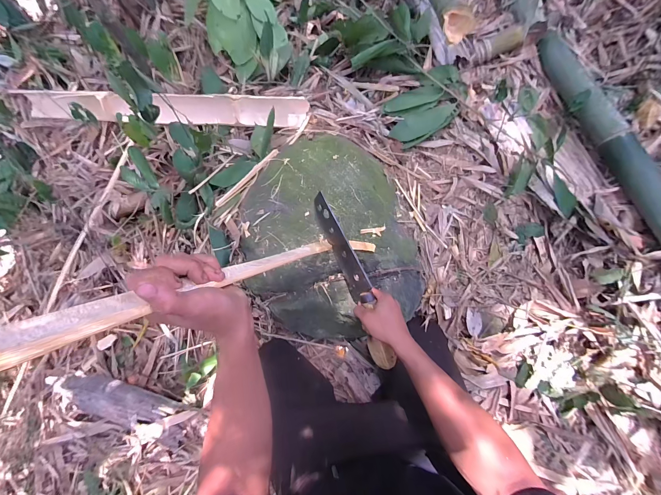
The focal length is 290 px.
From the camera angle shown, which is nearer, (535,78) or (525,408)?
(525,408)

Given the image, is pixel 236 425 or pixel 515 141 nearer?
pixel 236 425

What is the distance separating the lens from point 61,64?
1.10m

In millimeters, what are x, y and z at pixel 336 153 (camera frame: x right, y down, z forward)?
(14, -227, 691)

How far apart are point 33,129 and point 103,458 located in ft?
3.74

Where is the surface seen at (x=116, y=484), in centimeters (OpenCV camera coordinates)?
(-60.2, 66.8, 80.5)

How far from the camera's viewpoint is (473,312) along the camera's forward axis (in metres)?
0.76

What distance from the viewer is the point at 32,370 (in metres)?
1.05

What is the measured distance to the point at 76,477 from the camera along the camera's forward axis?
81.3cm

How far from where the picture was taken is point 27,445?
0.97 meters

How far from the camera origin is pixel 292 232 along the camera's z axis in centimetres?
62.9

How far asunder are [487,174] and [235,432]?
2.841ft

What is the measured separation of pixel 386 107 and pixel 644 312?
88.5 cm

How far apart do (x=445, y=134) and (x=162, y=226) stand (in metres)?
0.92

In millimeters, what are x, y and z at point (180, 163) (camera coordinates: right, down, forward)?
(-387, -218, 738)

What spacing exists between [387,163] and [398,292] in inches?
15.61

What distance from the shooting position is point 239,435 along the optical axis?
0.34 meters

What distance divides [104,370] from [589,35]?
1.95 metres

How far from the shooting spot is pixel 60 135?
106.5 centimetres

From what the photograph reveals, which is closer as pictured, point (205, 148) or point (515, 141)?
point (205, 148)

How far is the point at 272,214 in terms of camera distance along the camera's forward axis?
2.172ft

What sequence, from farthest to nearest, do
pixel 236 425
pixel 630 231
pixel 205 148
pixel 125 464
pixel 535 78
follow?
1. pixel 535 78
2. pixel 125 464
3. pixel 630 231
4. pixel 205 148
5. pixel 236 425

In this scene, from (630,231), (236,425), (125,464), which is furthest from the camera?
(125,464)
